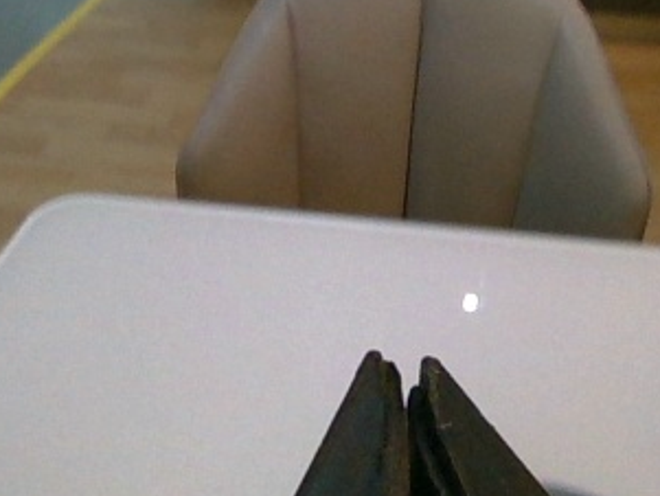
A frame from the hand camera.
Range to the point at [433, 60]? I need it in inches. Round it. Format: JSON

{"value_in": 36}

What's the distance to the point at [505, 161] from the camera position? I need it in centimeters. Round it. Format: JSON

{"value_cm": 91}

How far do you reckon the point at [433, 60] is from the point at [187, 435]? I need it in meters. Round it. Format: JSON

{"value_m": 0.49}

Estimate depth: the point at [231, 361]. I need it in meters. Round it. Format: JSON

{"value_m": 0.65}

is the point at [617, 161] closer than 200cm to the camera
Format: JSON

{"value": true}

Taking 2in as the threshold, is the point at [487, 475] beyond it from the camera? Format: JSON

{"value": true}

